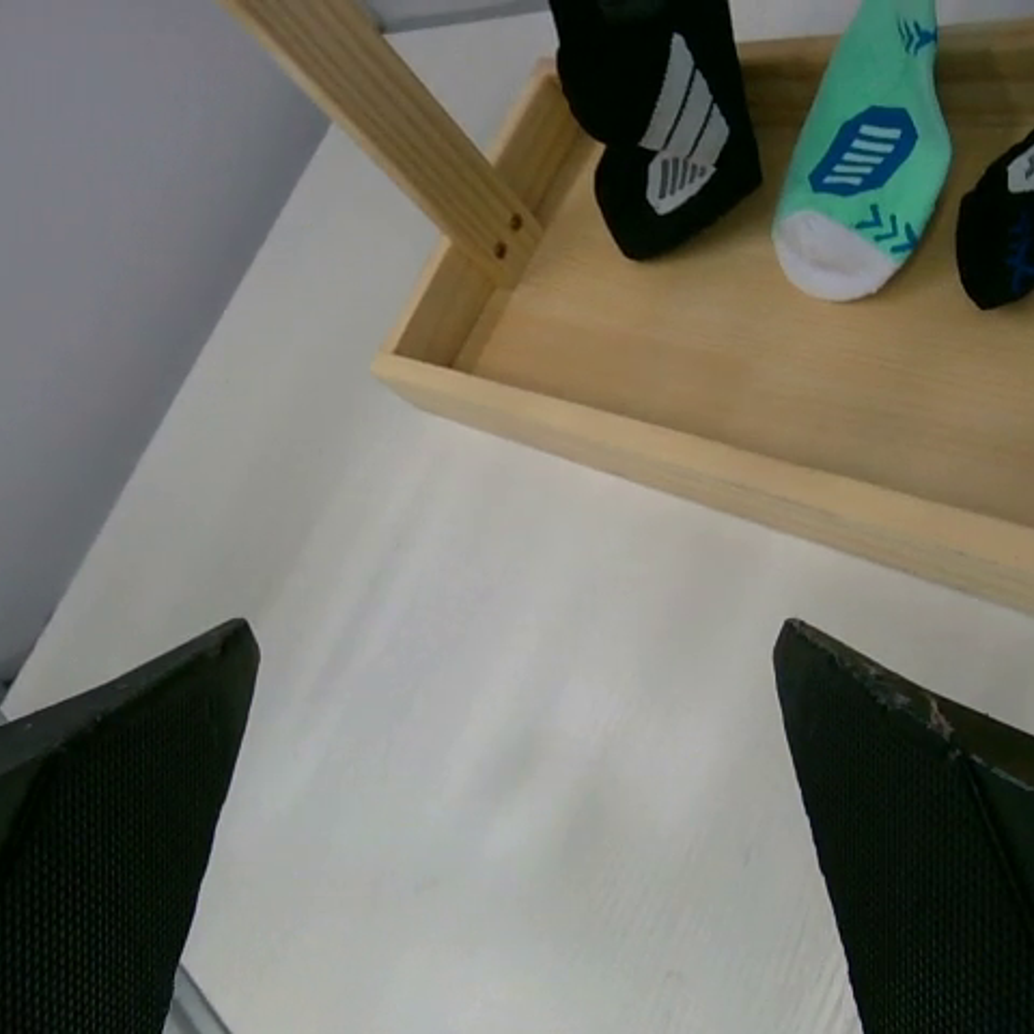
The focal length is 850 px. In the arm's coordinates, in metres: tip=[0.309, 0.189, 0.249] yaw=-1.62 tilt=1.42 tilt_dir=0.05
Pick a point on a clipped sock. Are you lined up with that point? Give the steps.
Clipped sock: at (871, 160)
Going straight down, the gripper lands at: (841, 832)
Gap right in the picture ≈ 0.076 m
Gap up in the picture ≈ 0.277 m
Picture right, in the arm's axes = (cos(yaw), sin(yaw)) = (cos(-1.62), sin(-1.62)) = (-0.049, -0.999)
Picture up, in the arm's axes = (-sin(yaw), cos(yaw)) = (0.999, -0.049)
Move = gap right * picture right + gap up * picture up = 0.076 * (-0.049, -0.999) + 0.277 * (0.999, -0.049) = (0.273, -0.089) m
New position = tip + move = (0.309, 0.189) + (0.273, -0.089) = (0.582, 0.100) m
Length of the move = sqrt(0.273^2 + (-0.089)^2) = 0.287 m
Lined up (within 0.02 m)? 0.287 >= 0.02, so no
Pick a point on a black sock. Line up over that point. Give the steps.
Black sock: at (647, 65)
Going straight down, the gripper lands at: (841, 832)
Gap right in the picture ≈ 0.002 m
Gap up in the picture ≈ 0.305 m
Picture right, in the arm's axes = (cos(yaw), sin(yaw)) = (cos(-1.62), sin(-1.62)) = (-0.049, -0.999)
Picture up, in the arm's axes = (-sin(yaw), cos(yaw)) = (0.999, -0.049)
Move = gap right * picture right + gap up * picture up = 0.002 * (-0.049, -0.999) + 0.305 * (0.999, -0.049) = (0.305, -0.017) m
New position = tip + move = (0.309, 0.189) + (0.305, -0.017) = (0.614, 0.172) m
Length of the move = sqrt(0.305^2 + (-0.017)^2) = 0.305 m
Lined up to begin with (within 0.02 m)? 0.305 >= 0.02, so no
